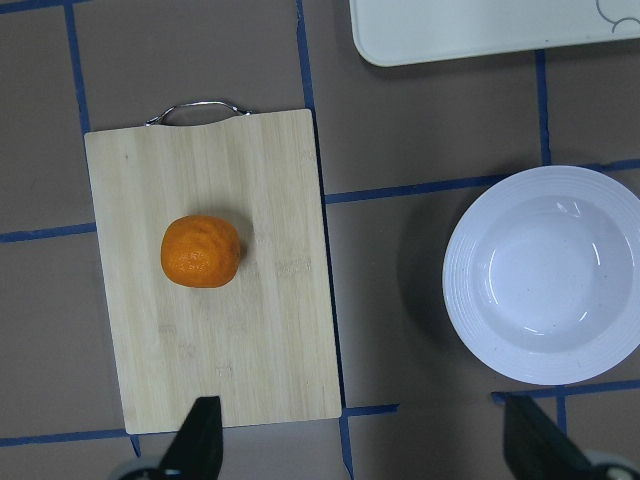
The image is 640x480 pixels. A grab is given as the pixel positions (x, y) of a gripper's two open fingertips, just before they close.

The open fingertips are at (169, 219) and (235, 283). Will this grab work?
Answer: Yes

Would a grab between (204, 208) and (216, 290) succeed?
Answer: Yes

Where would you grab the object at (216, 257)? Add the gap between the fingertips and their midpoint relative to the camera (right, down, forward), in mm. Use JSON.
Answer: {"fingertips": [[156, 249], [247, 250]], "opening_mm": 90, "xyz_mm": [-121, 11, 456]}

